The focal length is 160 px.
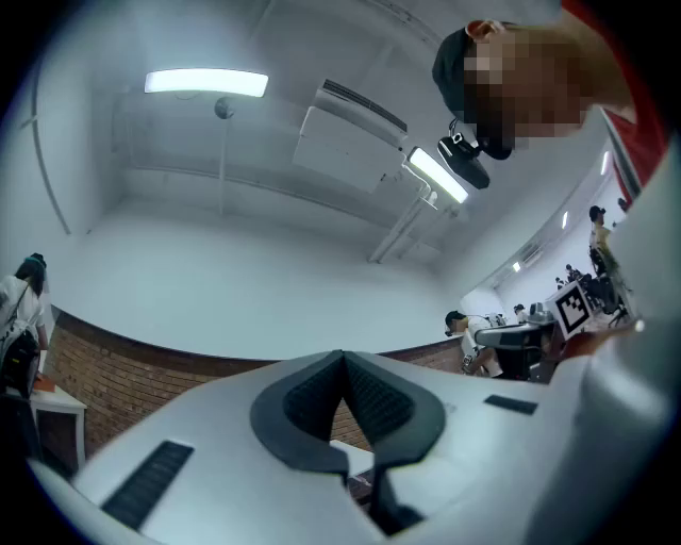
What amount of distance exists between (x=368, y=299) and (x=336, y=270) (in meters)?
0.56

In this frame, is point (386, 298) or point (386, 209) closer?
point (386, 298)

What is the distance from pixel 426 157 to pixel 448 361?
2944 mm

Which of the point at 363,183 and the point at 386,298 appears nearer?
the point at 363,183

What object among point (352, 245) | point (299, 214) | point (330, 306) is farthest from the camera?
point (352, 245)

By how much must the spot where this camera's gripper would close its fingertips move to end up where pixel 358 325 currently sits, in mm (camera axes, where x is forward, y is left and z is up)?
(1613, -185, -530)

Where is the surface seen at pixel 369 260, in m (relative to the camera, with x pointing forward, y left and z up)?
(2.563, -0.470, 0.196)

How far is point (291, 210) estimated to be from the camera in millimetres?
2042

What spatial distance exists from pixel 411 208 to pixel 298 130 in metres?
1.65

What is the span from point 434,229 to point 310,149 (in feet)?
9.18

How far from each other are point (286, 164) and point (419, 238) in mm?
2539

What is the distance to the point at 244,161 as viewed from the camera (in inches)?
61.65

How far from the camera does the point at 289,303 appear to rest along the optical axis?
1518 mm

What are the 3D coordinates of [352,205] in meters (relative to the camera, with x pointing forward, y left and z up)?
(2.373, -0.187, 1.025)

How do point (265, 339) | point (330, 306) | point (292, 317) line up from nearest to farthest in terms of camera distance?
1. point (265, 339)
2. point (292, 317)
3. point (330, 306)

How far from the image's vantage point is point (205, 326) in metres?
1.03

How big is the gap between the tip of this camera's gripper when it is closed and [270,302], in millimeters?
1495

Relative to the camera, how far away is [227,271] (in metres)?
1.39

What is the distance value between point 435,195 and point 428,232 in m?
1.18

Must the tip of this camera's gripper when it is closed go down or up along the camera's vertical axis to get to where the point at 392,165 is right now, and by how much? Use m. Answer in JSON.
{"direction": "up", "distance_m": 1.147}

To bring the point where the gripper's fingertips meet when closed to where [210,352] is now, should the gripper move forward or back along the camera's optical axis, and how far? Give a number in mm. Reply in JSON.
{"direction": "forward", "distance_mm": 828}

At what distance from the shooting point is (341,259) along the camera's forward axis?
7.495ft

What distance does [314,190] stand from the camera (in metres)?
2.08

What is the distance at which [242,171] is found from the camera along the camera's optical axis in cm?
165.4

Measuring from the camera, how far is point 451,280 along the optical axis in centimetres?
313.3

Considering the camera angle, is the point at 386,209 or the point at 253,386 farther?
the point at 386,209

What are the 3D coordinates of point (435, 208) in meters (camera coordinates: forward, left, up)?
(1.995, -1.340, 0.908)
